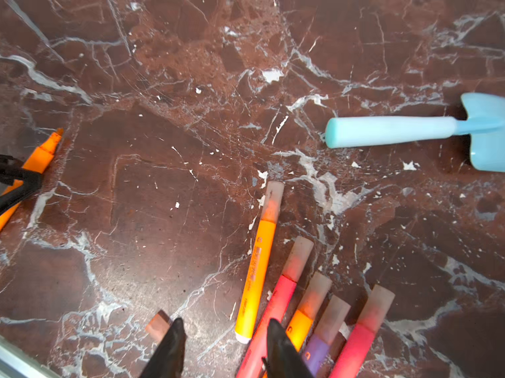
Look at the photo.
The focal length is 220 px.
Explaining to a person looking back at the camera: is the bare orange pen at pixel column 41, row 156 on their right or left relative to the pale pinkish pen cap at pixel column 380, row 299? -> Right
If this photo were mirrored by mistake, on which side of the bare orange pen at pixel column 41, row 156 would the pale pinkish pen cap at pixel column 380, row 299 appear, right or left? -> Left
